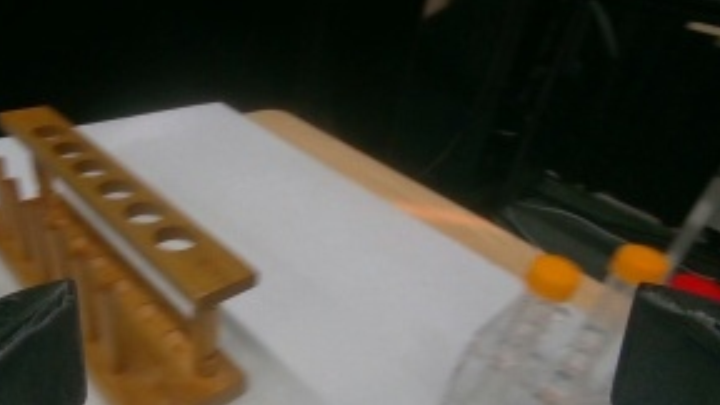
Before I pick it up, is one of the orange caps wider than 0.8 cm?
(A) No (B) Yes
B
